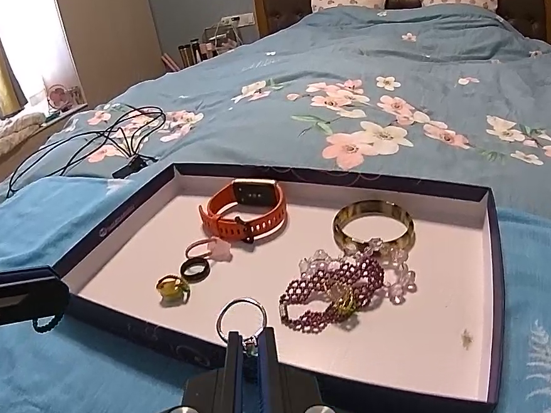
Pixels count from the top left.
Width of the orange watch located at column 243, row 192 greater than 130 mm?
No
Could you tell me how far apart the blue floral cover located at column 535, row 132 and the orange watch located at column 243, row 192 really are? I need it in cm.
Approx. 66.7 cm
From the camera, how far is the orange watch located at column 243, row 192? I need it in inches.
Approx. 13.1 in
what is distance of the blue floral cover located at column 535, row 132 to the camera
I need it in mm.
Approx. 592 mm
